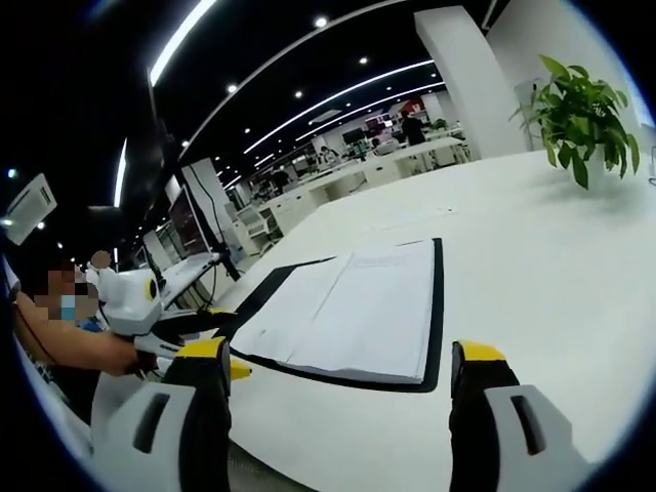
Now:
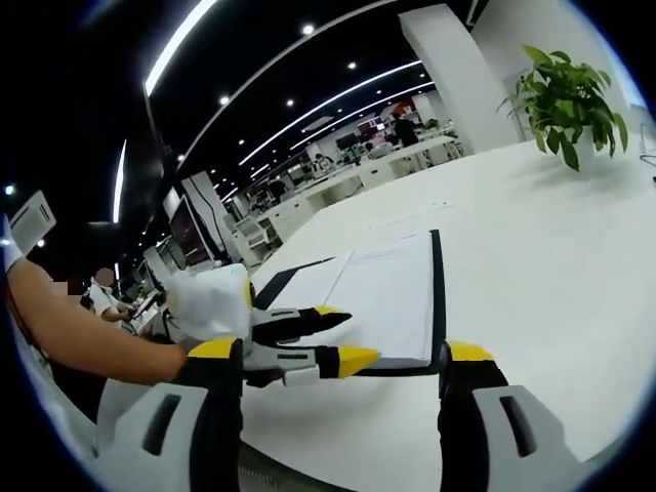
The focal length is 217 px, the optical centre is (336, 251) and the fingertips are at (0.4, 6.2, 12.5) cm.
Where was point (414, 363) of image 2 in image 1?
[407, 380]
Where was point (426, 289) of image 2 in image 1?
[425, 300]
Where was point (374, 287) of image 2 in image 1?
[373, 294]
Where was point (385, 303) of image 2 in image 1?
[383, 313]
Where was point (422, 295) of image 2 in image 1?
[421, 306]
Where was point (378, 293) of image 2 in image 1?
[376, 301]
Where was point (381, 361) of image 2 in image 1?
[375, 375]
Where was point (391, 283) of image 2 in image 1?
[390, 291]
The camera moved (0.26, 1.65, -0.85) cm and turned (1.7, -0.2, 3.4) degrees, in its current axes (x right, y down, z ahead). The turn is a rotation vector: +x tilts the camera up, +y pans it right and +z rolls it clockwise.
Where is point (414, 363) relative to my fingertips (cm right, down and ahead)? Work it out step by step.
Same point in image 1: (407, 380)
Lens distortion: too large to triangulate
Estimated depth ~ 19.3 cm
Right of the camera ~ 8.1 cm
Down from the camera ~ 11.7 cm
From the fingertips = (right, down, depth) - fingertips = (8.1, 11.7, 19.3) - (0.4, 6.2, 12.5) = (7.7, 5.5, 6.8) cm
Is that point where the fingertips would close? no
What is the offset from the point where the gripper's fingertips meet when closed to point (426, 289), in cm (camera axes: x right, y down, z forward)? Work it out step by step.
Same point in image 1: (425, 300)
Lens distortion: too large to triangulate
Estimated depth ~ 27.7 cm
Right of the camera ~ 12.4 cm
Down from the camera ~ 5.3 cm
From the fingertips = (right, down, depth) - fingertips = (12.4, 5.3, 27.7) - (0.4, 6.2, 12.5) = (12.0, -0.9, 15.2) cm
Is that point where the fingertips would close? no
